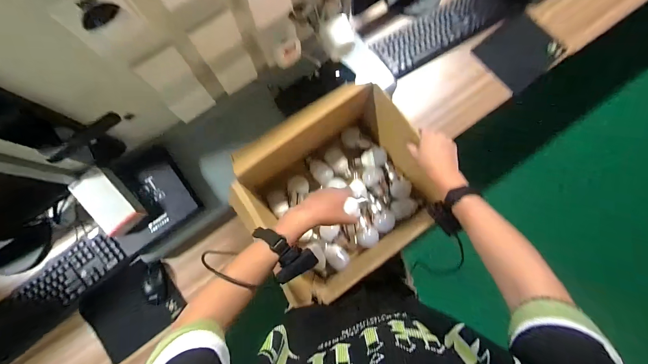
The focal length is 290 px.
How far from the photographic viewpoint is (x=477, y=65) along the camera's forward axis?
2.936ft

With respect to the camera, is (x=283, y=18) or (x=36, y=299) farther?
(x=36, y=299)

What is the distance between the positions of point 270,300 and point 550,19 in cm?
133.5

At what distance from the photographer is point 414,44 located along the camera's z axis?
91.4cm

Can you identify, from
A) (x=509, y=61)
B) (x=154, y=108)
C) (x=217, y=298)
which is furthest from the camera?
(x=509, y=61)

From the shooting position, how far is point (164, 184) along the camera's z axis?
730 millimetres

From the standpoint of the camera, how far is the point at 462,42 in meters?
0.912

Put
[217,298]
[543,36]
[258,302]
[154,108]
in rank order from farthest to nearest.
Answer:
[543,36]
[154,108]
[258,302]
[217,298]

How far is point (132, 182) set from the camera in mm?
732

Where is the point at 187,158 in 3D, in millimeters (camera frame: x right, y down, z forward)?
(-362, -63, 766)

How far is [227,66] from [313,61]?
28.4 cm

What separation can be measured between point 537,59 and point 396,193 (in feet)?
2.403

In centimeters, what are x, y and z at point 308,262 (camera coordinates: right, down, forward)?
(-2.6, 13.2, 47.6)

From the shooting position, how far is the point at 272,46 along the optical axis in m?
0.634

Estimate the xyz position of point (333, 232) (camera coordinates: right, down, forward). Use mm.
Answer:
(24, 133, 764)

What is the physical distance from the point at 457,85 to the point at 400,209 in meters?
0.452

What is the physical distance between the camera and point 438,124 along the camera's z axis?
3.095 feet

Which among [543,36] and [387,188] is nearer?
[387,188]

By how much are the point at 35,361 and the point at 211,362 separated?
84.9 cm

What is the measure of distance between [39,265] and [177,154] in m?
0.536

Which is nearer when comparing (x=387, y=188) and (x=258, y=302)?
(x=258, y=302)

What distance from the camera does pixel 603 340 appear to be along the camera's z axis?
0.307 meters

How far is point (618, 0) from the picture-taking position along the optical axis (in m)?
0.956
